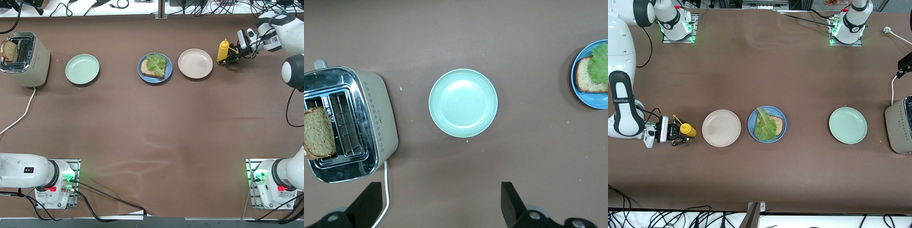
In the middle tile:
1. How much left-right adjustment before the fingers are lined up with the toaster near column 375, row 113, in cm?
17.4 cm left
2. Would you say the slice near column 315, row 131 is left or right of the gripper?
left
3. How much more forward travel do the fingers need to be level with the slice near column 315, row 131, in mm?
roughly 246 mm
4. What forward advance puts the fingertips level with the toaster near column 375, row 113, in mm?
roughly 303 mm
